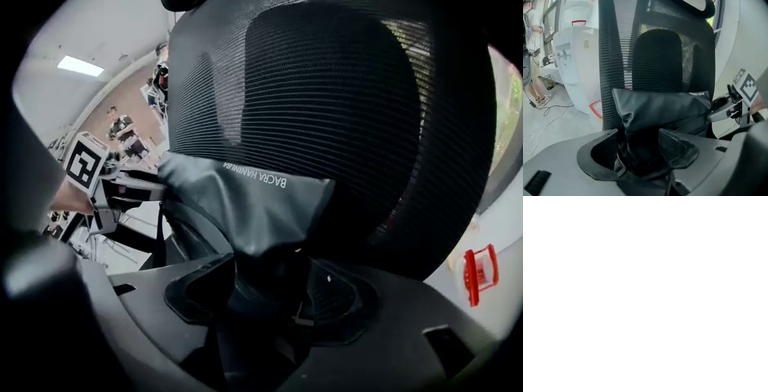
**Question:** Pixel (583, 89) is how far from the camera, in cm?
**Answer:** 42.8

**Question:** Give me the depth of pixel (586, 72). [cm]
**Answer:** 40.4

**Question:** How far is pixel (676, 54) from me, looking through this camera, in cm?
**Answer:** 14.8

**Question:** Report the depth value at pixel (649, 52). [cm]
**Answer:** 12.1

